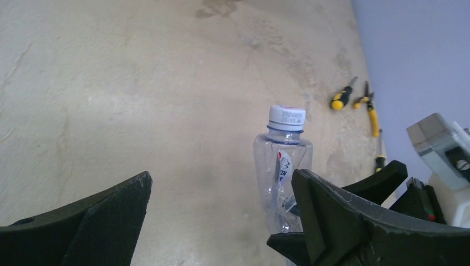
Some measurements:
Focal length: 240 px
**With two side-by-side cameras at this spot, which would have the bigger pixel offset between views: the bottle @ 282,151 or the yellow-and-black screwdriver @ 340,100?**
the bottle

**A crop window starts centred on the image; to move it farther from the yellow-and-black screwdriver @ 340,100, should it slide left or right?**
left

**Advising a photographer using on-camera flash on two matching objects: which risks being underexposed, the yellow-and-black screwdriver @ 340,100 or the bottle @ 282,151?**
the yellow-and-black screwdriver

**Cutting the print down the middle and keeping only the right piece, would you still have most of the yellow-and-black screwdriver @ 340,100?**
yes

